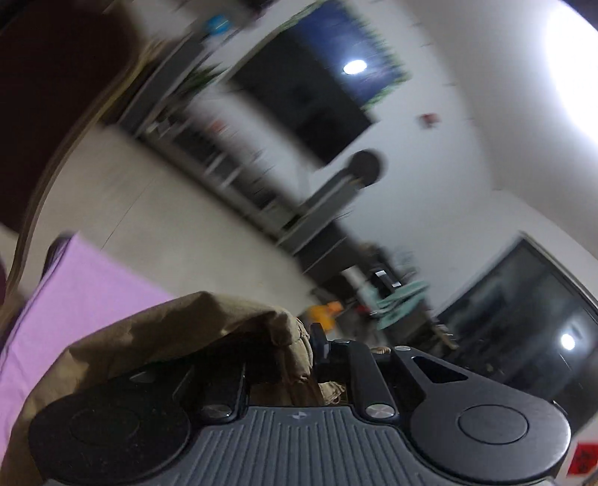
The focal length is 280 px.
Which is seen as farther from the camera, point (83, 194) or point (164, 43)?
point (164, 43)

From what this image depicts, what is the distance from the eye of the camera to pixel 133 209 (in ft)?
4.55

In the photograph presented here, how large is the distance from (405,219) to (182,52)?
2772 millimetres

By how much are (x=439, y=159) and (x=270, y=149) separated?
1841mm

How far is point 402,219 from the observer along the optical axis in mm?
2954

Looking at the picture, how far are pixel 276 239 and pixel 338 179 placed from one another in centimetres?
85.4

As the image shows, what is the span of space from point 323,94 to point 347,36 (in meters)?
0.64

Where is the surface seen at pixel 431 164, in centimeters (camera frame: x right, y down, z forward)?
(142.7, -108.5, 267.4)

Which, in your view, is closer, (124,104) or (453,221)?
(124,104)

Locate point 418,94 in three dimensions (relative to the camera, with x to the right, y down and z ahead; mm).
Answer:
(1179, -1701, 2231)

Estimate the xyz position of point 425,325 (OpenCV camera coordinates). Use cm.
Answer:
(123.7, 60.9, 252.2)

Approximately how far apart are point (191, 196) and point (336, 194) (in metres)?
1.30

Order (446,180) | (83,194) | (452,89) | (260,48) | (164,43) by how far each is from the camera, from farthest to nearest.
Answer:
(446,180) > (452,89) > (260,48) > (164,43) > (83,194)

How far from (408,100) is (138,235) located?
8.532 ft

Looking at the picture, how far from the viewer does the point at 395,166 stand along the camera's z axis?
2619 mm

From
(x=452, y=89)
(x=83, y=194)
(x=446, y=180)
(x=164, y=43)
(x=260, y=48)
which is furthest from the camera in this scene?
(x=446, y=180)

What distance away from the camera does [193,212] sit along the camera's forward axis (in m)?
1.95

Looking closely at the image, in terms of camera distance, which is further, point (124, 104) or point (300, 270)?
point (300, 270)

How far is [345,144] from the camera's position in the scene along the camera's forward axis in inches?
94.54

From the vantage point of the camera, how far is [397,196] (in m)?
2.80

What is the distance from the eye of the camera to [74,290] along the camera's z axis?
436 millimetres

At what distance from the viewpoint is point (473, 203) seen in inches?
121.50

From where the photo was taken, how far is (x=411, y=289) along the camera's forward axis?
7.186ft
